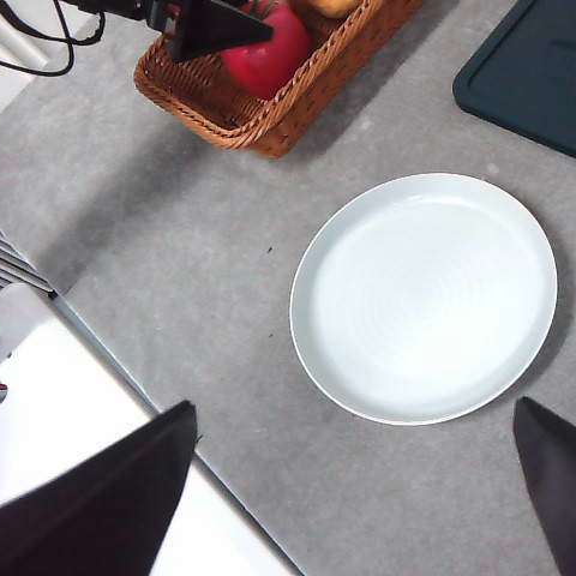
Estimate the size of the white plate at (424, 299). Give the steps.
Actual size ≈ 18.4 cm
Edges: (291, 299), (555, 299)
Apparent size = 555 − 291 = 264 px
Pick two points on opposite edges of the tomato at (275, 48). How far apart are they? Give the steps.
Actual size ≈ 7.5 cm
Edges: (238, 82), (302, 24)
Apparent size = √((302 − 238)² + (82 − 24)²) = 86 px
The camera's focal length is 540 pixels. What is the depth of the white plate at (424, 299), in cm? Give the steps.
Distance = focal length × actual size ÷ apparent size = 540 × 18.4 ÷ 264 = 37.6 cm
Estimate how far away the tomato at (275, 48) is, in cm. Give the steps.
Distance = focal length × actual size ÷ apparent size = 540 × 7.5 ÷ 86 = 47.1 cm
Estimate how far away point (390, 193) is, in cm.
41.5
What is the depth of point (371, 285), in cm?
40.0
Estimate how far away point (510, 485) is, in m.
0.32
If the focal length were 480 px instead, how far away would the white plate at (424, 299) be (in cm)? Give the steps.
Distance = focal length × actual size ÷ apparent size = 480 × 18.4 ÷ 264 = 33.5 cm
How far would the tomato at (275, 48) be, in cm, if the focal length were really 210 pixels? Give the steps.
Distance = focal length × actual size ÷ apparent size = 210 × 7.5 ÷ 86 = 18.3 cm
